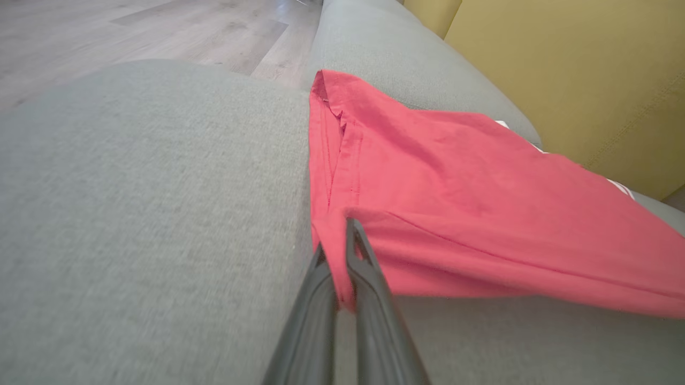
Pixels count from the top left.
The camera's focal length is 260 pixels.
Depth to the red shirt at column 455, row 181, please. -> About 21.1cm.
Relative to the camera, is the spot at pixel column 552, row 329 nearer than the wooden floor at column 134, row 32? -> Yes.
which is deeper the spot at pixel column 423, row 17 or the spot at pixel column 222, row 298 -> The spot at pixel column 423, row 17.
